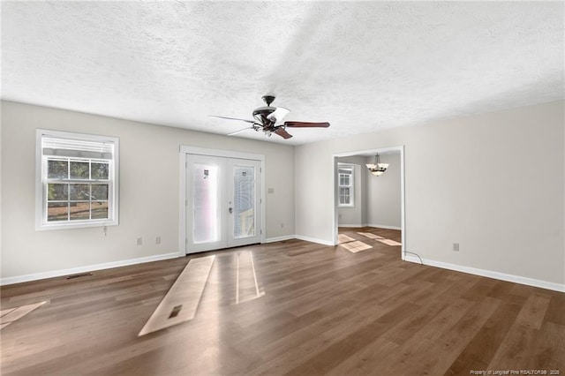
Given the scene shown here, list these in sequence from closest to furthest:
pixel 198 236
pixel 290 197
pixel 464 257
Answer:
pixel 464 257
pixel 198 236
pixel 290 197

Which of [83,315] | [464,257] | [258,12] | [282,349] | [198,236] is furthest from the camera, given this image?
[198,236]

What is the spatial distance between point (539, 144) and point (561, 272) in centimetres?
178

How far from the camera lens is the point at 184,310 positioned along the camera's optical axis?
3.05 m

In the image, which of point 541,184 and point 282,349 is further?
point 541,184

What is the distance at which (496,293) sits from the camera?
11.6ft

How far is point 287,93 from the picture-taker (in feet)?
11.4

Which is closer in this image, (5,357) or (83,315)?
(5,357)

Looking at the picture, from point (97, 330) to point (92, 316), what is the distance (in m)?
0.39

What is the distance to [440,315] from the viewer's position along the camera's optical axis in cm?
291

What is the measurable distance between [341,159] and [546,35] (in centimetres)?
726

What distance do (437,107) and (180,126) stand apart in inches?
179

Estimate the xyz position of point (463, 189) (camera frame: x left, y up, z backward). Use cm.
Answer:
(-306, -2, -454)

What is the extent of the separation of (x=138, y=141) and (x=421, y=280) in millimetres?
5342

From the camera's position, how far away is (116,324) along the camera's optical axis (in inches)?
107

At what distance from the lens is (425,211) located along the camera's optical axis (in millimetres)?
5031

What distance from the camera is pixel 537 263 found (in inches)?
152

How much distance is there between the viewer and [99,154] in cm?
460

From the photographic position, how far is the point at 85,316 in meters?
2.90

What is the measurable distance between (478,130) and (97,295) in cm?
611

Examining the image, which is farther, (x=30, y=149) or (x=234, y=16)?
(x=30, y=149)

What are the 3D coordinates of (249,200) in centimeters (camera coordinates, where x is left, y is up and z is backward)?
(81, -31, -662)

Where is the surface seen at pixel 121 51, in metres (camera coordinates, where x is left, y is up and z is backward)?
(1.48, 1.25, -2.48)
